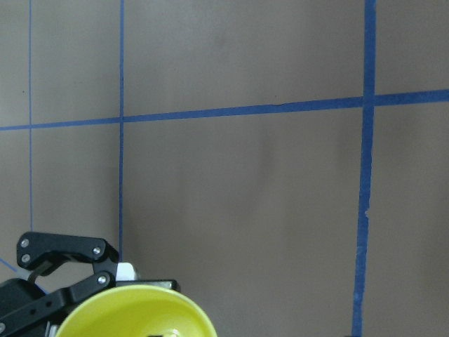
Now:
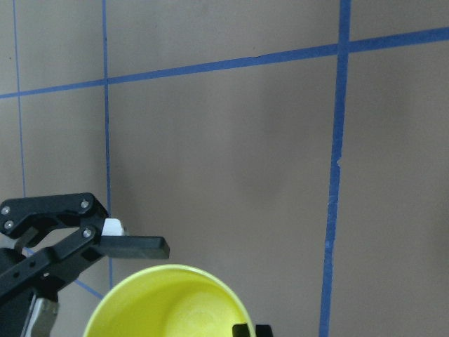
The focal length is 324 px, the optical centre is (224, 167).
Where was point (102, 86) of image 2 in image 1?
[117, 123]
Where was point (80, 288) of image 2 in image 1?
hidden
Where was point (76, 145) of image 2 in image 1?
[88, 181]
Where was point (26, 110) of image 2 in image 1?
[36, 143]
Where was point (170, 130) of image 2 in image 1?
[188, 171]
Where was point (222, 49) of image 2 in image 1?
[243, 95]
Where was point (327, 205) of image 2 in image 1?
[355, 256]
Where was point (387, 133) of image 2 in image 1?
[417, 187]
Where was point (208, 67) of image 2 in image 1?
[228, 112]
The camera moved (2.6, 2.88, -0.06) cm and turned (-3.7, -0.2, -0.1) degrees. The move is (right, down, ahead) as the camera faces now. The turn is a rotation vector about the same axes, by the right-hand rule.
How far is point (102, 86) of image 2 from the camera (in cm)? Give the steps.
Same point in image 1: (117, 123)
Lens distortion: small
Corrected for the turn = (117, 123) rotated by (3.7, 0.2, 0.1) degrees = (117, 101)
Disparity in x = 117 - 102 = 15 px
Pixels from centre = 117 - 224 = -107 px
Depth = (focal length × move right - pixels from centre × move ahead) / disparity = (324 × 2.6 - (-107) × (-0.06)) / 15 = (842.4 - 6.42) / 15 = 835.98 / 15 = 55.7 cm
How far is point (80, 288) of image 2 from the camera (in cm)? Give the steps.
Same point in image 1: hidden, so can't triangulate
Estimated depth ≈ 68.1 cm
